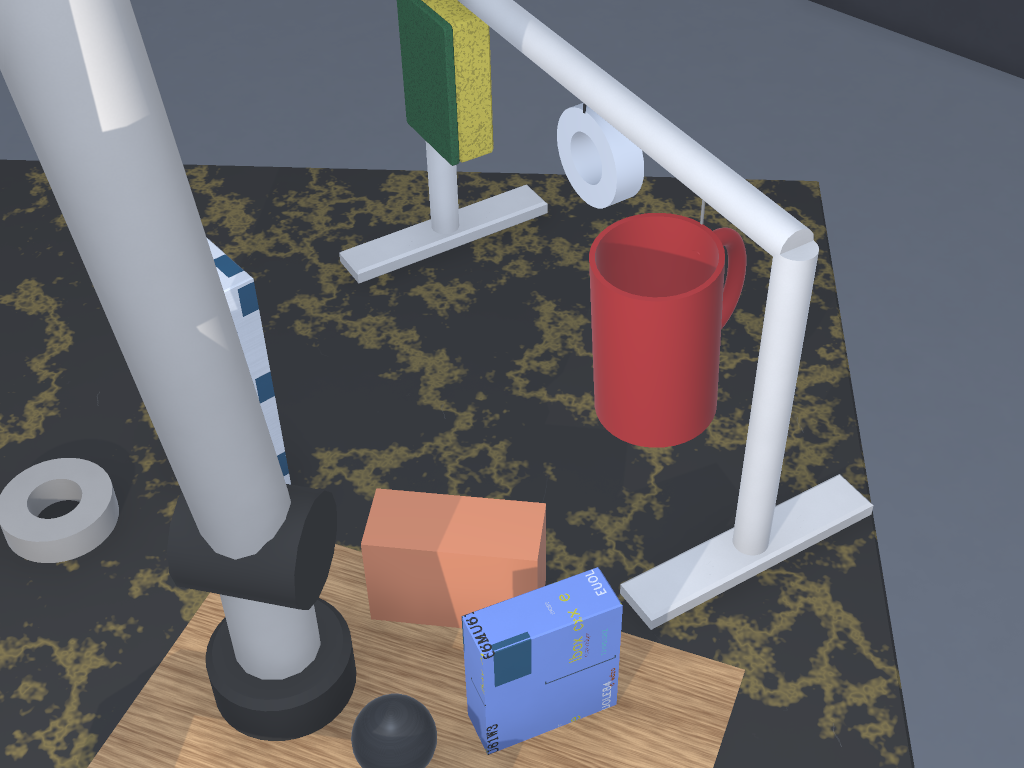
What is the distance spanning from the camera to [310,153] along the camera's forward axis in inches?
105.26

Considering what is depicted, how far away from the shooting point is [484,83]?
0.862 metres

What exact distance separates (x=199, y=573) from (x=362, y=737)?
11.6 centimetres

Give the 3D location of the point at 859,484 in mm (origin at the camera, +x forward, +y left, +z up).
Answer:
(837, -212, -61)

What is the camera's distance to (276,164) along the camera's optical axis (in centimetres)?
264.7

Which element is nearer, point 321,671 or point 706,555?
point 321,671

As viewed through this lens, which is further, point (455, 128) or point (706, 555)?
point (455, 128)

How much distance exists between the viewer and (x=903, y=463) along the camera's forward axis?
2042 mm

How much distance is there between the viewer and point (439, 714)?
2.365 ft

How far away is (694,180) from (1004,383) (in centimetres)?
163.7

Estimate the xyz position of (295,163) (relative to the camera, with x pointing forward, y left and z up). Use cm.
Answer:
(264.9, 41.7, 42.5)

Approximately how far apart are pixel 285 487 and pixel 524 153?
2101 millimetres

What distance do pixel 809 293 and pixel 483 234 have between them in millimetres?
406

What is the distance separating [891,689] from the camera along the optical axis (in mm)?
729

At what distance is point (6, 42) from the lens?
0.404 meters

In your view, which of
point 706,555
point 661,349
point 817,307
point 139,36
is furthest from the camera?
point 817,307

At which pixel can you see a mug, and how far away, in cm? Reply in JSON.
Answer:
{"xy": [660, 335], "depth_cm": 68.7}

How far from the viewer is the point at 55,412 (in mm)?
894
